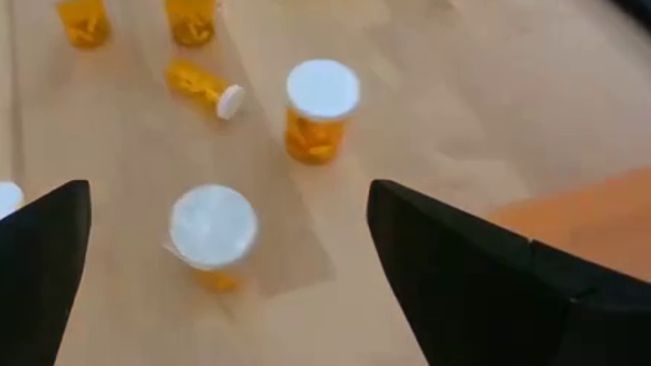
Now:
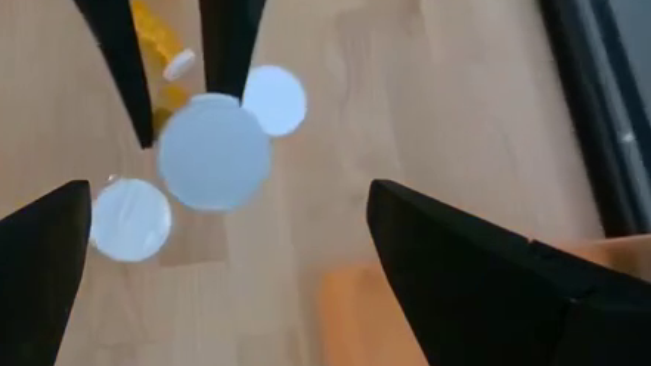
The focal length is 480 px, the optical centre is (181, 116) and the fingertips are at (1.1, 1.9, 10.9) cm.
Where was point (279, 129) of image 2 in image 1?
[330, 110]
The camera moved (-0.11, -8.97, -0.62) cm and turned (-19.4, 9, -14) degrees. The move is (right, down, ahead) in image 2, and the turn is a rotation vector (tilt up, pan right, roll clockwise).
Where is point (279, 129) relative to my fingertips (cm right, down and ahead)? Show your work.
Same point in image 1: (330, 110)
Lens distortion: small
Corrected for the turn = (330, 110) rotated by (19.4, -9, 14) degrees = (273, -26)
Disparity in y = -26 - 129 = -155 px
Pixels from centre = -26 - 116 = -142 px
Depth = (focal length × move down - pixels from centre × move ahead) / disparity = (480 × (-8.97) - (-142) × (-0.62)) / (-155) = (-4305.6 - 88.04) / (-155) = -4393.64 / (-155) = 28.3 cm
Right of the camera = (x - centre x) × depth / focal length = (279 - 181) × 28.3 / 480 = 5.8 cm
Down from the camera = (y - centre y) × depth / focal length = (129 - 116) × 28.3 / 480 = 0.8 cm
Offset = (right, down, depth) - fingertips = (5.8, 0.8, 28.3) - (1.1, 1.9, 10.9) = (4.7, -1.1, 17.4) cm
Between the fingers? no
